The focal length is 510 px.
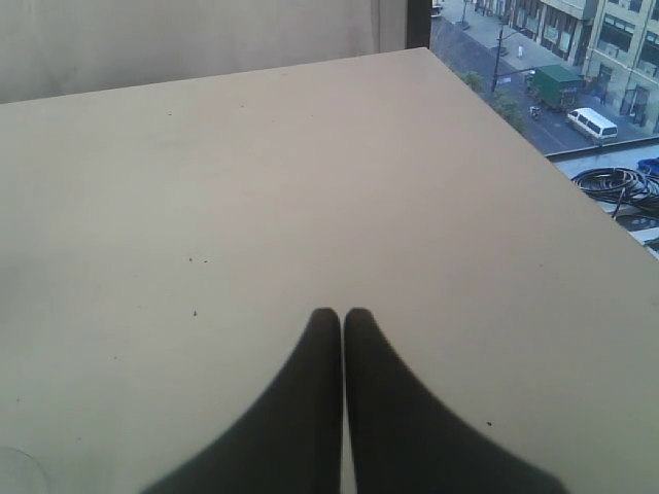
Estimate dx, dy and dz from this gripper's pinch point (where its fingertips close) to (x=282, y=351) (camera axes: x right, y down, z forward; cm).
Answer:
(-3.1, 4.9, 21.3)

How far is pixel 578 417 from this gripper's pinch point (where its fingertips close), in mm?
231

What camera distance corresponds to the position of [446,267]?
39.1cm

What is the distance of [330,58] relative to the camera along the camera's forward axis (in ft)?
2.646

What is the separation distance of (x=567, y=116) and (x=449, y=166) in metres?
1.561

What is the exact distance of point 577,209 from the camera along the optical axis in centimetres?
44.5

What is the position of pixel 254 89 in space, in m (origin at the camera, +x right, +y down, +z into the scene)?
(-0.099, -0.184, 0.688)

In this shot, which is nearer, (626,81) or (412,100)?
(412,100)

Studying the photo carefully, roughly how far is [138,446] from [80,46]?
604mm

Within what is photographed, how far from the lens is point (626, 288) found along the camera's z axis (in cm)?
36.6

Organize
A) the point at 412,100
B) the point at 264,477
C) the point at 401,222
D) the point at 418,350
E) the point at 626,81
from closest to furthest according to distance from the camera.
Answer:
the point at 264,477, the point at 418,350, the point at 401,222, the point at 412,100, the point at 626,81

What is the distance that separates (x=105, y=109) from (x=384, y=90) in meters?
0.358

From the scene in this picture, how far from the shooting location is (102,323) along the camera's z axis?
0.358 meters

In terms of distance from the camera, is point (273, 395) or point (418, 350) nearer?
point (273, 395)

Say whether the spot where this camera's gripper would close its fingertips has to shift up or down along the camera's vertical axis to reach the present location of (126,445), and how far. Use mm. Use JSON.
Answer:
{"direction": "down", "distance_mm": 89}

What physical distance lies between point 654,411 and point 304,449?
302 mm

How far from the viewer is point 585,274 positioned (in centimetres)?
38.0

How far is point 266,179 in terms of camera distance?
0.502 metres

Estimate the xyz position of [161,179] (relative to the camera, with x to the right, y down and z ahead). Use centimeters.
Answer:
(-16.7, -4.5, 50.8)

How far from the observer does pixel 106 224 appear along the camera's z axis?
1.481ft

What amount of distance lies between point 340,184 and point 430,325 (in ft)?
0.622

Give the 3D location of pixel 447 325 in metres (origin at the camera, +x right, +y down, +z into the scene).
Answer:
(0.081, 0.068, 0.344)

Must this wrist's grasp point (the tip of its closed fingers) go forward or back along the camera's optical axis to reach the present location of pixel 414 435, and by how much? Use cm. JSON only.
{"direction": "back", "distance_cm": 5.2}

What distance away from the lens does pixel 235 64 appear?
2.535 ft

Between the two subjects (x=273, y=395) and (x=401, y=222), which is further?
(x=401, y=222)

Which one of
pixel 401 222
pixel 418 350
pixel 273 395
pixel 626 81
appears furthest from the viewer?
pixel 626 81

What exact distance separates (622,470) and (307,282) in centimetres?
22.2
